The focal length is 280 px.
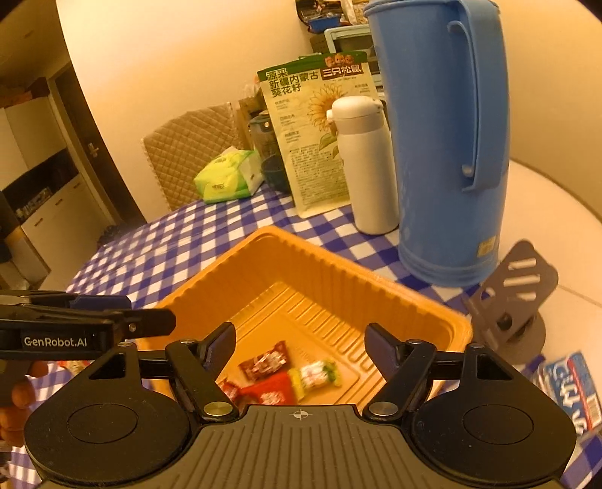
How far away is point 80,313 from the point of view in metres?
0.118

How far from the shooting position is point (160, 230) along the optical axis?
2.057 ft

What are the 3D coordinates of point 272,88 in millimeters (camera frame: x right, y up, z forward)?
(-45, 282, 398)

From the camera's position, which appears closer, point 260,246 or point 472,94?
point 472,94

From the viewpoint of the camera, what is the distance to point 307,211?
0.481m

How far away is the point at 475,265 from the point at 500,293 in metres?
0.072

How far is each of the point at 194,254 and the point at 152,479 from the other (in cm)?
48.5

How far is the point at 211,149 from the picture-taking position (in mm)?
1105

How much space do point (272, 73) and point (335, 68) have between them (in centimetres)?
10.9

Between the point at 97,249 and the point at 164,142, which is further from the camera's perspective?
the point at 97,249

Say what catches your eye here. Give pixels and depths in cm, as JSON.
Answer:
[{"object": "orange tray", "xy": [406, 297], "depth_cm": 21.5}, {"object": "candies", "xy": [273, 390], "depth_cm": 23.3}]

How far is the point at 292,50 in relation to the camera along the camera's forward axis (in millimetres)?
1105

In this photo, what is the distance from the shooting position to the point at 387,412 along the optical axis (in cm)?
5.5

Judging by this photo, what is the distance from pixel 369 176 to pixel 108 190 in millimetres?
3485

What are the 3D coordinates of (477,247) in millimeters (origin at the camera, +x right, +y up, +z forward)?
(184, 13, 251)

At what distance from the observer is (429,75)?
6.47 inches

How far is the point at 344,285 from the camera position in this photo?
0.885ft

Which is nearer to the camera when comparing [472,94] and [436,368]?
[436,368]
